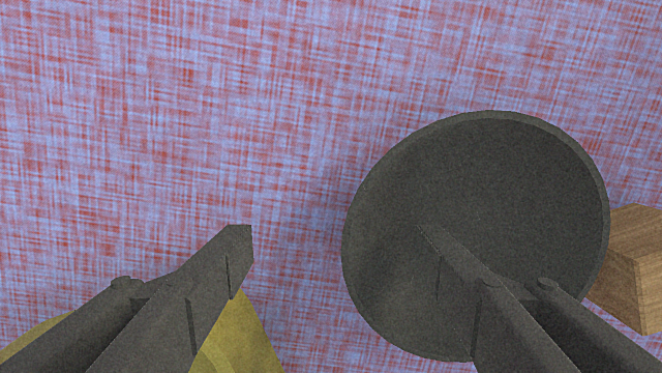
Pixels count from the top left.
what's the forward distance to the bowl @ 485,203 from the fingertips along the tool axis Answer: 1.4 cm
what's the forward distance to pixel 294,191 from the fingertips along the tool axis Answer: 1.5 cm
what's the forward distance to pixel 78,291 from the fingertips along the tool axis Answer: 1.2 cm
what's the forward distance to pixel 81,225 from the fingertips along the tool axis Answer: 1.2 cm
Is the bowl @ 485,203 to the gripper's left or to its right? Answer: right
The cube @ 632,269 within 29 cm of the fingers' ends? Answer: yes
